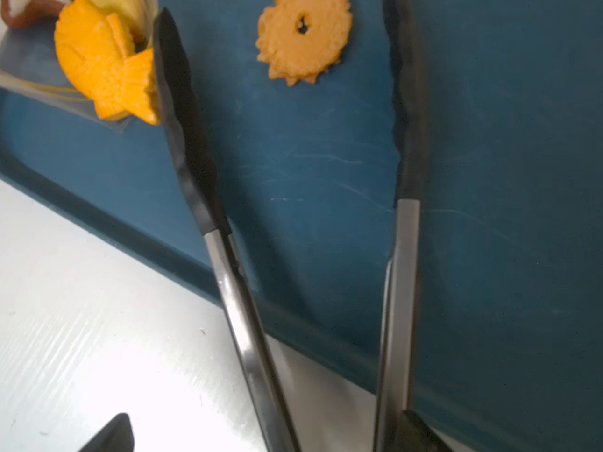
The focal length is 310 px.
In a sideways sweep starting at the far left edge of the camera view, does the gripper line up with the orange fish cookie at 104,61 after or before its current spot?
Answer:
Before.
Would the orange fish cookie at 104,61 be on the right or left hand side of a person looking over the camera's shoulder?
Answer:
Left.
